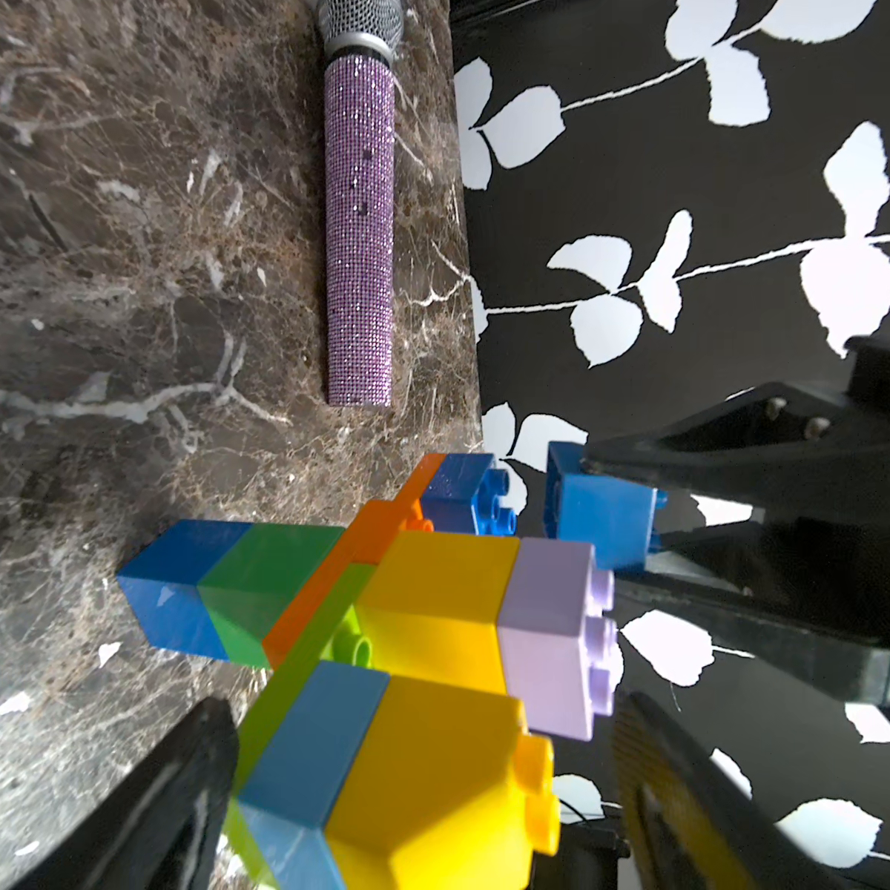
Left or right of the gripper: the glittery purple cylinder at x=357, y=76?
left

For alignment with the yellow block at x=446, y=805, what lateral step should the arm take (centimetres)? Digits only. Positive means left.
-0.5

To point my fingers straight at the glittery purple cylinder at x=357, y=76, up or down in my image?
up

Give me the range from the camera to the yellow block at x=446, y=805. Use centimetres. Digits only.
8.0

